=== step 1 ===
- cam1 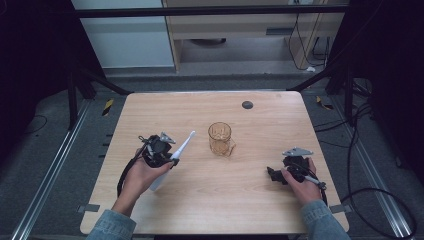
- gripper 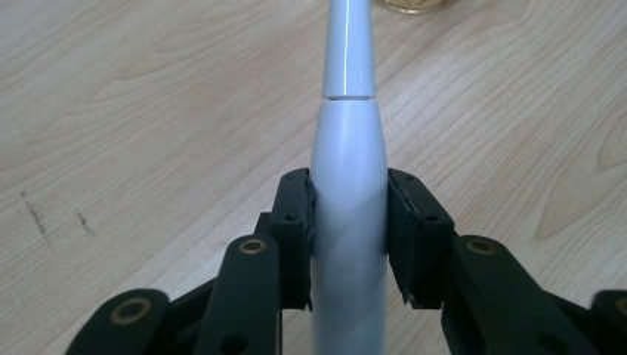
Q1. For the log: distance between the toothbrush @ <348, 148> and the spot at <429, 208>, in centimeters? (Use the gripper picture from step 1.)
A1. 2.6 centimeters

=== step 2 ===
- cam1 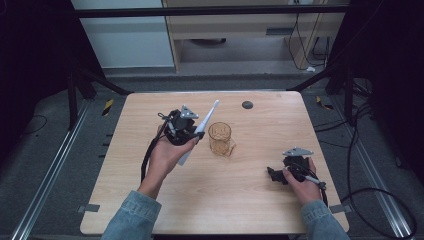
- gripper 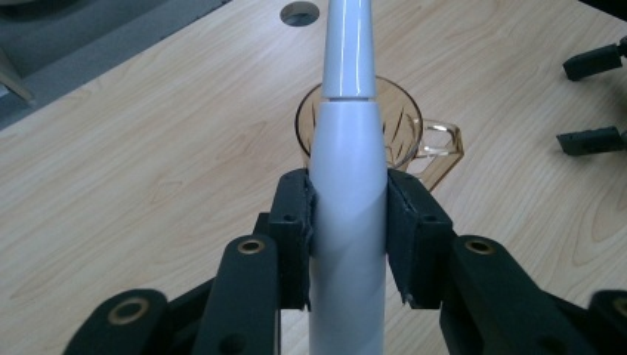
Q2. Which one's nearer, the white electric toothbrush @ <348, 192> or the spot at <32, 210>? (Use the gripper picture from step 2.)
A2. The white electric toothbrush @ <348, 192>

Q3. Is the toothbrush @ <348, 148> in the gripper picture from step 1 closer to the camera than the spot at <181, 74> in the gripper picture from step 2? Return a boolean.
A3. True

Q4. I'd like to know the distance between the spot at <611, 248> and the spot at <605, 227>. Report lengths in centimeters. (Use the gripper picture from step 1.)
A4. 1.2 centimeters

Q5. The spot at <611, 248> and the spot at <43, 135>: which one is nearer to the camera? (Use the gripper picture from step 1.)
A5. The spot at <611, 248>

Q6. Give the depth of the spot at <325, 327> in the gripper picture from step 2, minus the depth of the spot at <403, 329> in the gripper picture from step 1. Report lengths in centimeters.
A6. -6.3 centimeters

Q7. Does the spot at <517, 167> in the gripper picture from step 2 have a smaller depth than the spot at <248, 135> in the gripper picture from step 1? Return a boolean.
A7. False

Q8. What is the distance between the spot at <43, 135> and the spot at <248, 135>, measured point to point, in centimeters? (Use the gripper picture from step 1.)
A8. 12.7 centimeters

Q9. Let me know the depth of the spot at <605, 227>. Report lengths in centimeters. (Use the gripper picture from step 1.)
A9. 17.0 centimeters

